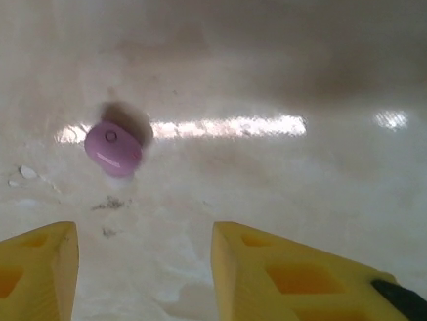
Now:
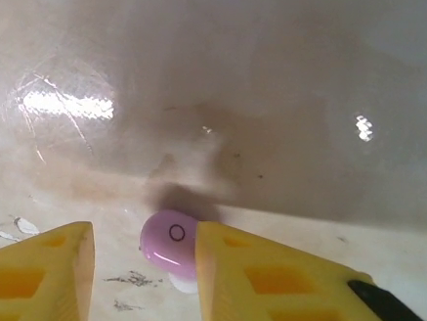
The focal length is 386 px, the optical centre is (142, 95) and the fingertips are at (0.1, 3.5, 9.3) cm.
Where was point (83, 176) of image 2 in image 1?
[57, 118]
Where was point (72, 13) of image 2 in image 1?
out of view
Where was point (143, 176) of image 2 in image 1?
[96, 108]
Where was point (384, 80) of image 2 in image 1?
out of view
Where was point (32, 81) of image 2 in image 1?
[12, 50]
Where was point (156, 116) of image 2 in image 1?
[95, 59]
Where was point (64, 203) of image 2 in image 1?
[49, 144]
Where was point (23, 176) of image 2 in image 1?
[18, 128]
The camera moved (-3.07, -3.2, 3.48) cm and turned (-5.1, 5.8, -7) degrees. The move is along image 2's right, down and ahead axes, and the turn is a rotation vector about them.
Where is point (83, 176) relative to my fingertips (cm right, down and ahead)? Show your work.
Same point in image 1: (57, 118)
Lens distortion: small
With the camera's turn undone = (57, 118) rotated by (5.1, -5.8, 7) degrees = (15, 71)
Disparity in y = 71 - 176 = -105 px
Pixels from centre = 71 - 95 = -24 px
Depth = (focal length * move down - pixels from centre * move ahead) / disparity = (386 * (-3.2) - (-24) * 3.48) / (-105) = (-1235.2 - (-83.52)) / (-105) = -1151.68 / (-105) = 11.0 cm
Right of the camera = (x - centre x) * depth / focal length = (83 - 142) * 11.0 / 386 = -1.7 cm
Down from the camera = (y - centre y) * depth / focal length = (176 - 95) * 11.0 / 386 = 2.3 cm
From the fingertips = (right, down, depth) - fingertips = (-1.7, 2.3, 11.0) - (0.1, 3.5, 9.3) = (-1.8, -1.2, 1.7) cm
Between the fingers? no
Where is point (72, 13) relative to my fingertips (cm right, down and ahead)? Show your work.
Same point in image 1: out of view, so can't triangulate
Estimated depth: about 8.9 cm
Right of the camera = (x - centre x) * depth / focal length = (72 - 142) * 8.9 / 386 = -1.6 cm
Down from the camera = (y - centre y) * depth / focal length = (13 - 95) * 8.9 / 386 = -1.9 cm
From the fingertips = (right, down, depth) - fingertips = (-1.6, -1.9, 8.9) - (0.1, 3.5, 9.3) = (-1.7, -5.4, -0.4) cm
Between the fingers? no
